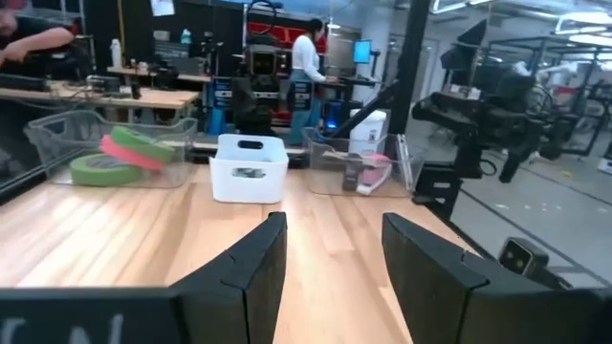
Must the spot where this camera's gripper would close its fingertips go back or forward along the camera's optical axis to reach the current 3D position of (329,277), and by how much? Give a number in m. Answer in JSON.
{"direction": "forward", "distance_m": 0.279}

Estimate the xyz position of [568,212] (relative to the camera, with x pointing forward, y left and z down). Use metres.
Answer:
(3.100, -2.632, 0.382)

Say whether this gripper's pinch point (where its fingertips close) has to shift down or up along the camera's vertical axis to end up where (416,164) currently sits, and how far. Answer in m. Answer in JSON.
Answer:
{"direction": "up", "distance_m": 0.040}

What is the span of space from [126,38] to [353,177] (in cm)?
474.8

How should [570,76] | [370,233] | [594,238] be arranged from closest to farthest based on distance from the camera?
[370,233] < [594,238] < [570,76]

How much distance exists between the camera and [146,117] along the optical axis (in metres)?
2.12

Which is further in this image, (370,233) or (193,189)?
(193,189)

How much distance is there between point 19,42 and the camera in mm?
2152

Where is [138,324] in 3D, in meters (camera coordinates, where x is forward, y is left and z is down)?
(0.036, 0.020, 0.017)

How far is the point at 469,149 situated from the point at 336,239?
1.883 ft

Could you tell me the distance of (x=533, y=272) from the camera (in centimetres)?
39.1

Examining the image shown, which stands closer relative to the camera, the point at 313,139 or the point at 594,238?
the point at 313,139

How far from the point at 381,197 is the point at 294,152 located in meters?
0.25

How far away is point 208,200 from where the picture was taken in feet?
1.83

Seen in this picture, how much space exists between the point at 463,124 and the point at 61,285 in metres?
0.89

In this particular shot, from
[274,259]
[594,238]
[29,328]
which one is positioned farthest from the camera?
[594,238]

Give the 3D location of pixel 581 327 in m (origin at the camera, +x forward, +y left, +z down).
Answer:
(0.038, -0.034, 0.019)

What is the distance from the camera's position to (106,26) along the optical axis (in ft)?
13.11

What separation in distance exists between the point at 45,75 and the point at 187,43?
245.6 cm

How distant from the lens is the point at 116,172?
0.57 m

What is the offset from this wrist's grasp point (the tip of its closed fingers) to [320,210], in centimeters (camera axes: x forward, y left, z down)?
(45.5, -1.2, 4.6)

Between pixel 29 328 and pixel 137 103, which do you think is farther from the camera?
pixel 137 103

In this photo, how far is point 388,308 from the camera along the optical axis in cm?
34.9

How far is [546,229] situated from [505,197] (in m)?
0.69

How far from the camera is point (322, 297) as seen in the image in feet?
1.16

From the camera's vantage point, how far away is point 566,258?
2220mm

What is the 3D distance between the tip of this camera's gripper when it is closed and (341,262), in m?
0.33
